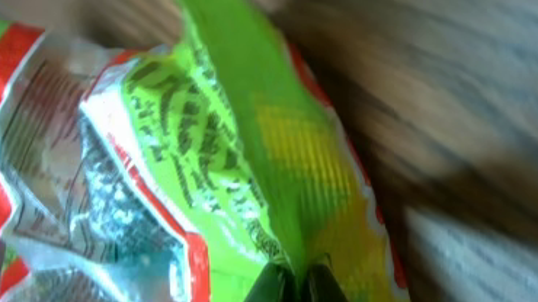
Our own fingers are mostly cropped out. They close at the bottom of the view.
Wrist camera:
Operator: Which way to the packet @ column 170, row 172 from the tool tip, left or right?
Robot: Hmm, left.
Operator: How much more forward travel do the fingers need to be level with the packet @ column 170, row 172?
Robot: I'd say 2.2 cm.
